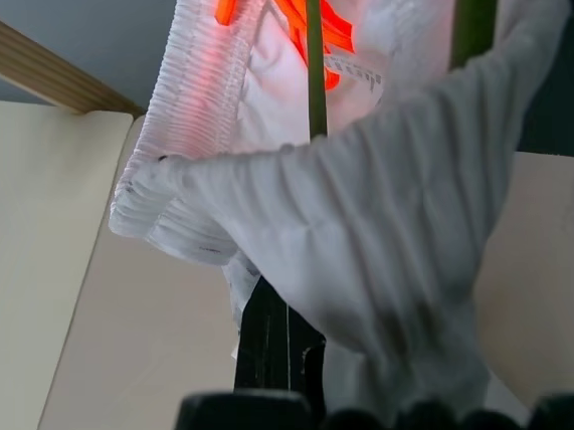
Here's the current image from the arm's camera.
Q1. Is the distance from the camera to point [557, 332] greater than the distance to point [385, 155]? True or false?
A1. true

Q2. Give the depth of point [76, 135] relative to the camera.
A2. approx. 0.469 m

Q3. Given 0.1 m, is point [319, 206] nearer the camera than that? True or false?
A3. true

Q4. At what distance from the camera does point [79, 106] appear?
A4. approx. 0.466 m

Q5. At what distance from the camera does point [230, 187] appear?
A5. approx. 0.072 m

